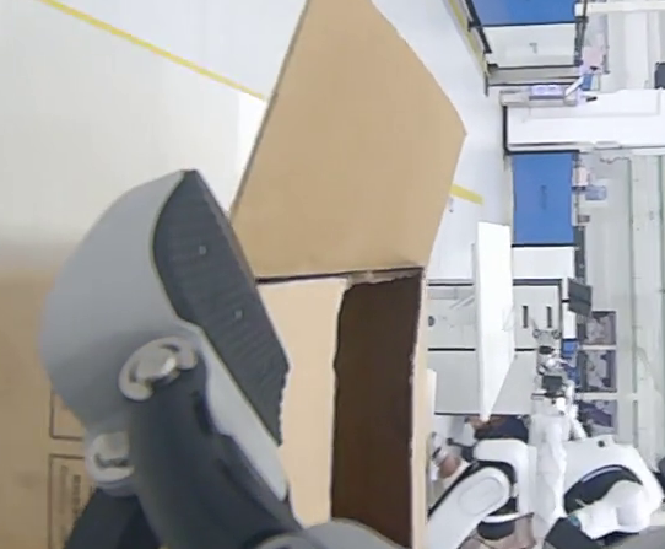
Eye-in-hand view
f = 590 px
The depth gap between the spot at (9, 345) and the farther spot at (525, 227) is 6.52 m.
Of the spot at (658, 254) and the spot at (550, 291), nearest the camera position is the spot at (550, 291).
From the spot at (550, 291) to the spot at (525, 227) it is 3.79 m.
The spot at (626, 355) lies at roughly 6.58 m from the camera.
Taking depth into account, the spot at (428, 38) and the spot at (9, 345) are 3.82 m apart.
